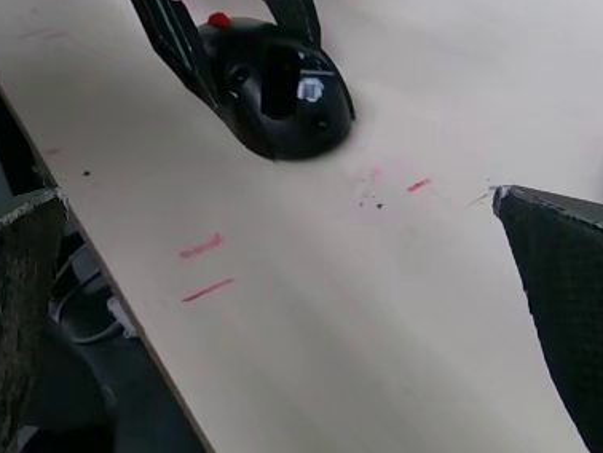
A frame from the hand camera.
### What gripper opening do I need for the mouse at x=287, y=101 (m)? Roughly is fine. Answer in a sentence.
The mouse at x=287, y=101 is roughly 0.06 m across.

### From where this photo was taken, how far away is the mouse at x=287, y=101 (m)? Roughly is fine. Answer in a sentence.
From the lens, the mouse at x=287, y=101 is about 0.28 m away.

